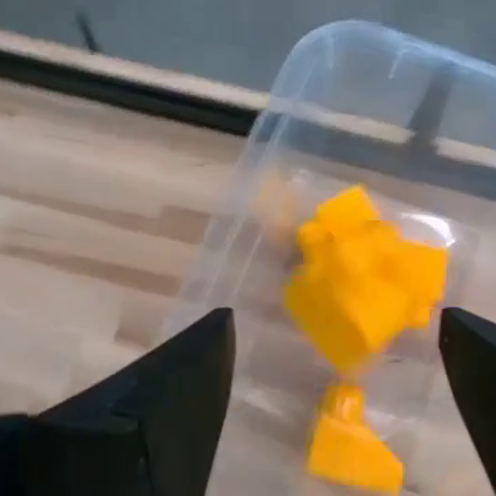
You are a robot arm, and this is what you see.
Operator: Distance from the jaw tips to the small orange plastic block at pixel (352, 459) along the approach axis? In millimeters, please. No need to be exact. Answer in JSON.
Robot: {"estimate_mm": 133}
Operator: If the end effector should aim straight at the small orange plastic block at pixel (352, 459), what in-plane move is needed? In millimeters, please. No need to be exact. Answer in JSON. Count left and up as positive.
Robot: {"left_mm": -23, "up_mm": -181}
